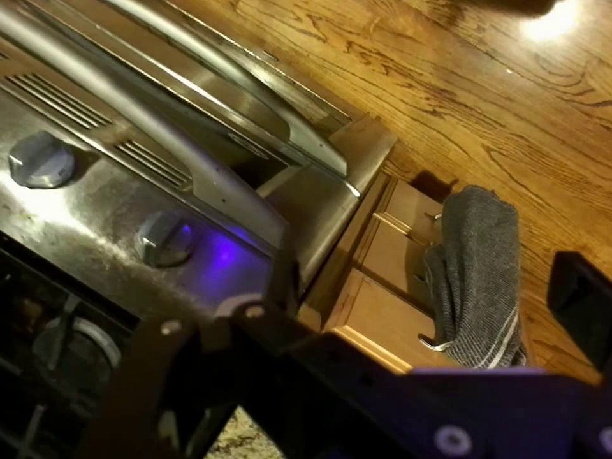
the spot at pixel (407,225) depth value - 898 millimetres
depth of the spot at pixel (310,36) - 1211 millimetres
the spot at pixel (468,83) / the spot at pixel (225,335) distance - 1174 millimetres
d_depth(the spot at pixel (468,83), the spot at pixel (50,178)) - 725 millimetres
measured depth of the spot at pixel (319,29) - 1199 millimetres
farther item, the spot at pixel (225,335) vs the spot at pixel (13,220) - the spot at pixel (13,220)
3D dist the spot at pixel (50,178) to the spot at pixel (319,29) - 949 millimetres
